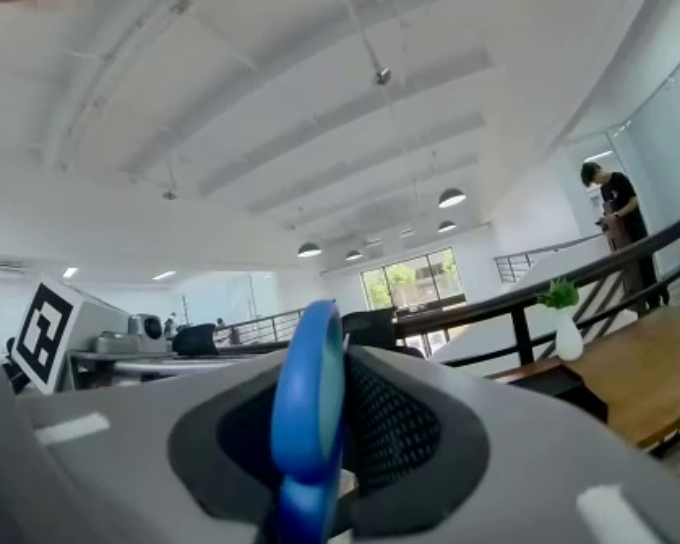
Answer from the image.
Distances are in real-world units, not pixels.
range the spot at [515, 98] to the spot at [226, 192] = 5.38 m
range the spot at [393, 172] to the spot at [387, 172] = 0.16 m
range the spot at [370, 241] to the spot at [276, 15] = 5.96 m
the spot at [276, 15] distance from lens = 1.55 m
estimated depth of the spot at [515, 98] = 2.48 m
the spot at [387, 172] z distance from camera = 5.14 m
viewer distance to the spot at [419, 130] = 4.03 m
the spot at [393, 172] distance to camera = 5.16 m
